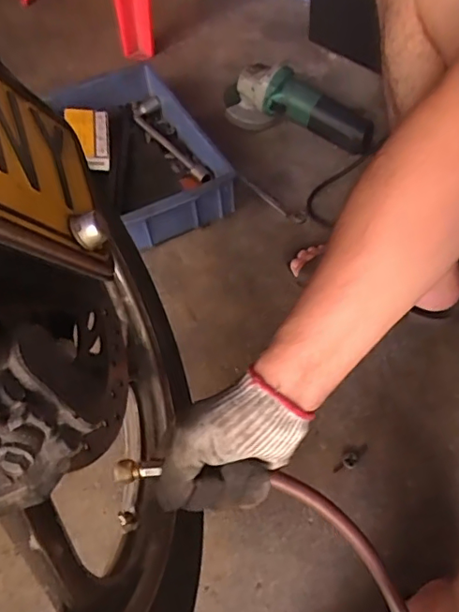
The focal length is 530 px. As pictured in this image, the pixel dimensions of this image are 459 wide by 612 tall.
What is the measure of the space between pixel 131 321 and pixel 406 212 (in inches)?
12.96

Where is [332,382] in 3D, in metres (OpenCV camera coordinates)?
(0.078, 0.058, 0.399)

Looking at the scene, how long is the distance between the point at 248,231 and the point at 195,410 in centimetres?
54.1

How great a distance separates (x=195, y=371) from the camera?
72.6cm

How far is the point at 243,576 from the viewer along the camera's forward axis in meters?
0.583

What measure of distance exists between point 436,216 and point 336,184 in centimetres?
58.3

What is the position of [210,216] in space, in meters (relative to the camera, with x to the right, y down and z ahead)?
(-0.032, -0.148, 0.897)

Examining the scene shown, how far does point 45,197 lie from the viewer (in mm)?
279

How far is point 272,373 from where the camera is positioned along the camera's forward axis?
388 millimetres

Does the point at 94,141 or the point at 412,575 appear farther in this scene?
the point at 94,141

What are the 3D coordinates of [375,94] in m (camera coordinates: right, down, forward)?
(0.300, -0.434, 1.104)

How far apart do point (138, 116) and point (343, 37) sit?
0.524m

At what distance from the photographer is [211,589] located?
583 mm

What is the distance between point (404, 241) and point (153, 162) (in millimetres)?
679

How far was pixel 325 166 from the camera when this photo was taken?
972mm

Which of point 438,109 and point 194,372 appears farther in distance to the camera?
point 194,372

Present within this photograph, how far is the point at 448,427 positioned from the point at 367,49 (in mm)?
949

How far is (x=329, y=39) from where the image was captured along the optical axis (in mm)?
1243

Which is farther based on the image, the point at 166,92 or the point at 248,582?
the point at 166,92

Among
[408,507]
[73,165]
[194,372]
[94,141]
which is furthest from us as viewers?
[94,141]

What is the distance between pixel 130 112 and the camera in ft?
3.558

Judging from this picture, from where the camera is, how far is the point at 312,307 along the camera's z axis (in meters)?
0.389

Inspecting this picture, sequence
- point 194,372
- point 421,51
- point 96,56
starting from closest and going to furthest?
point 421,51
point 194,372
point 96,56
